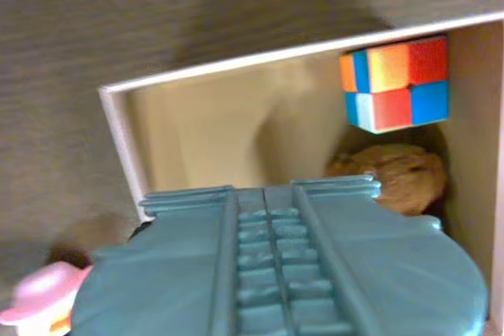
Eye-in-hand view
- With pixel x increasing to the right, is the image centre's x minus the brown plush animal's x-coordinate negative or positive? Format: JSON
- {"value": "negative"}
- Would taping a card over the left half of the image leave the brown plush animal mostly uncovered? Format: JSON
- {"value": "yes"}
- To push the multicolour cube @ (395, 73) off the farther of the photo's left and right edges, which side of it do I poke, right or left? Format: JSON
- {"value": "right"}
